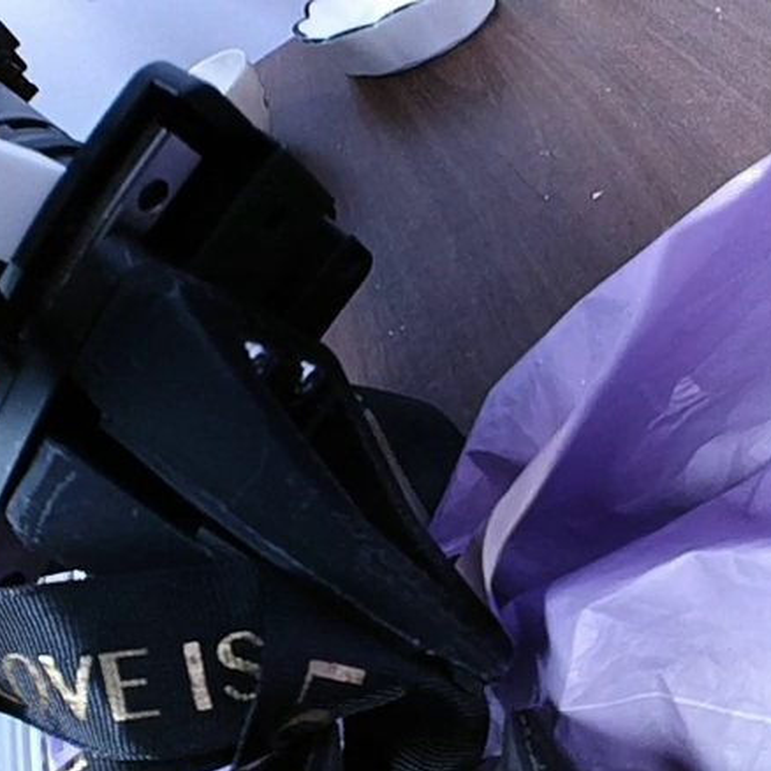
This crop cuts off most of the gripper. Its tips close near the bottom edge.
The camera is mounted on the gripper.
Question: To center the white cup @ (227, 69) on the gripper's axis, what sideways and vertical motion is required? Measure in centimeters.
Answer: 11.9cm to the left, 16.1cm up

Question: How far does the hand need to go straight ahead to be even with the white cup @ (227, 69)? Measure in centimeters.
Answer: 32.2cm

